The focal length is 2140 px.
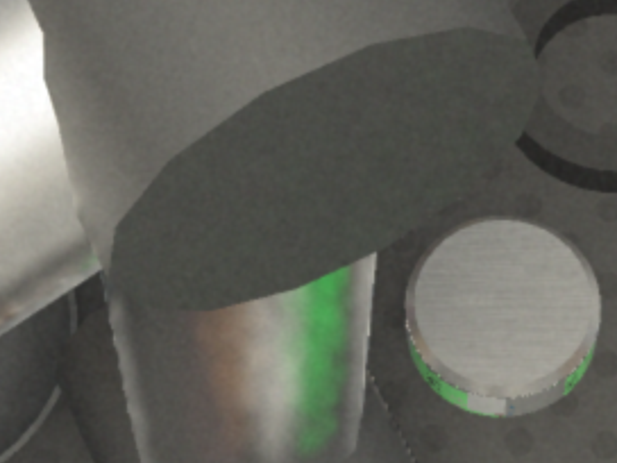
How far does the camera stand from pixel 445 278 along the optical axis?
928 millimetres

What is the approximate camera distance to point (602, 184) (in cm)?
97.0

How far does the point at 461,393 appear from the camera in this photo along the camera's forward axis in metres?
0.92

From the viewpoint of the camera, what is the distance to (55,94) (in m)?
0.42

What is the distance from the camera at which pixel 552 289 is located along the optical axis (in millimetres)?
923

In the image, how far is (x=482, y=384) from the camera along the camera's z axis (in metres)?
0.91
